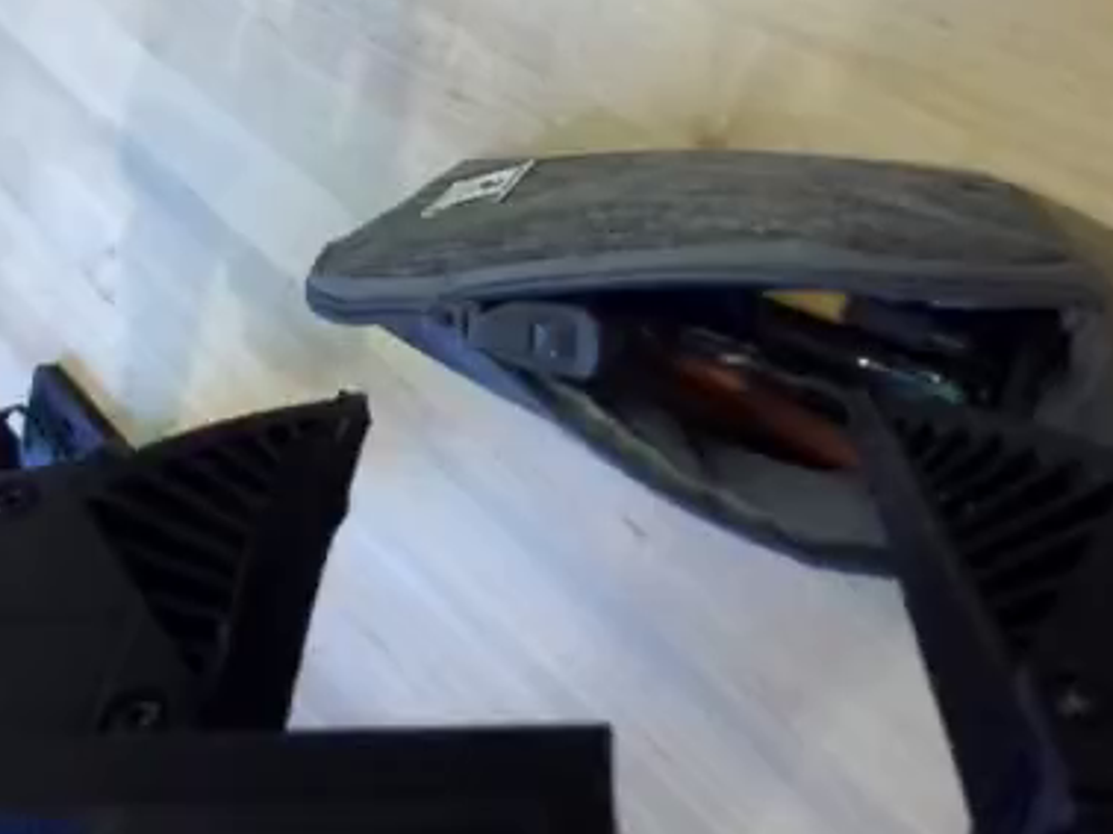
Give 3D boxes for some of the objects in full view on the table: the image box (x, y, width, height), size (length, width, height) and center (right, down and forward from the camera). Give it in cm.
gray pencil case: [306, 150, 804, 422]; [19.4, 8.1, 9.7]; [3.6, -3.8, 28.4] cm

